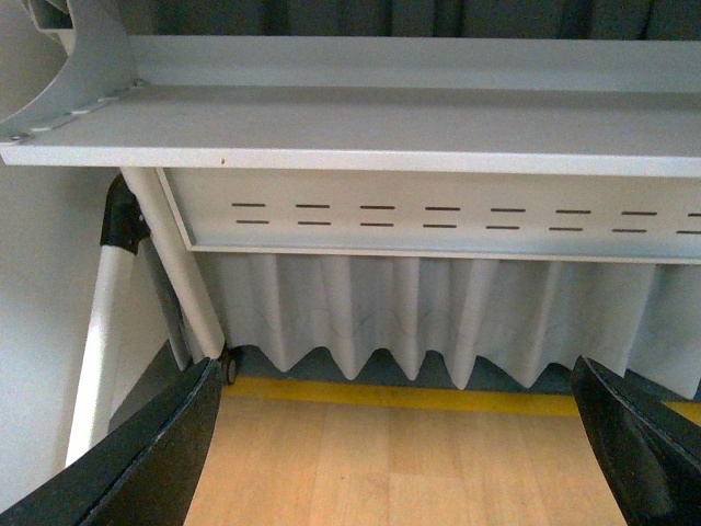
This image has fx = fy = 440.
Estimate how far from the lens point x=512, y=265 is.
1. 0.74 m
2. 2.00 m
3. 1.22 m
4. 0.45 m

1

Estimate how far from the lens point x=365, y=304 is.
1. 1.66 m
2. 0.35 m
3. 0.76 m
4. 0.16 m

3

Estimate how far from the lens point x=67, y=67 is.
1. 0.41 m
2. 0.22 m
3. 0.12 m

1

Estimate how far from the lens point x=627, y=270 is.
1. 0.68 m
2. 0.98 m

1

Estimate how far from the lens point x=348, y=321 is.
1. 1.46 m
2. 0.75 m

2

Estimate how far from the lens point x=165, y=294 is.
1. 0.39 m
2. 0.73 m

2

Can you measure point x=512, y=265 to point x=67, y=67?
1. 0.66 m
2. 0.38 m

1

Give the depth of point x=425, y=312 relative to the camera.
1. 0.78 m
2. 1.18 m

1

